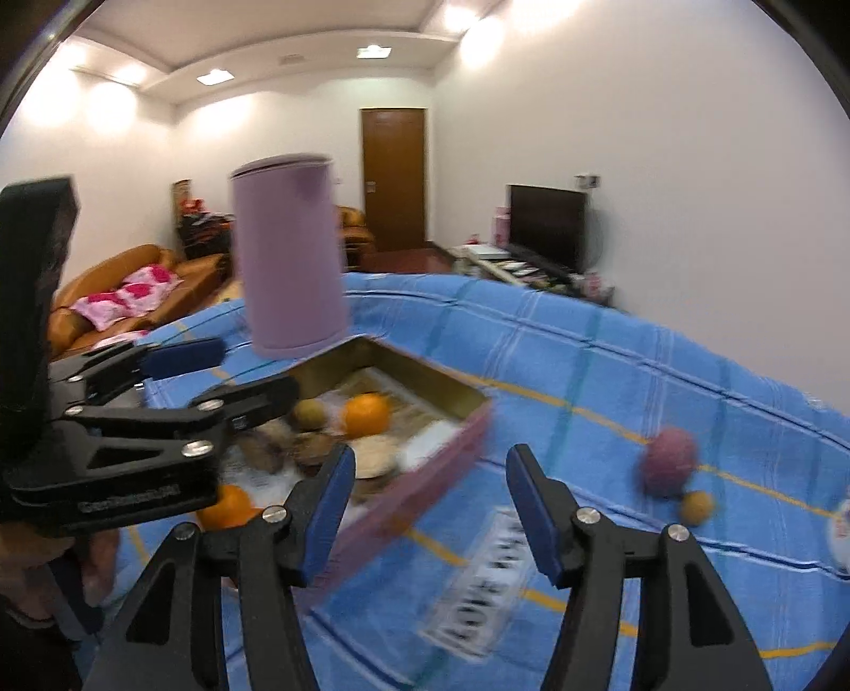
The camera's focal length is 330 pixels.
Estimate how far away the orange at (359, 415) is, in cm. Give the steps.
Real span ≈ 3.6 cm
Edges: (341, 419), (389, 410)
Span in the image = √((389 - 341)² + (419 - 410)²) = 49 px
Depth = focal length × real span / span in the image = 330 × 3.6 / 49 = 24.2 cm
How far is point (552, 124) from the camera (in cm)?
153.3
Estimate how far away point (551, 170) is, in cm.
168.9
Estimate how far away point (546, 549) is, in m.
0.073
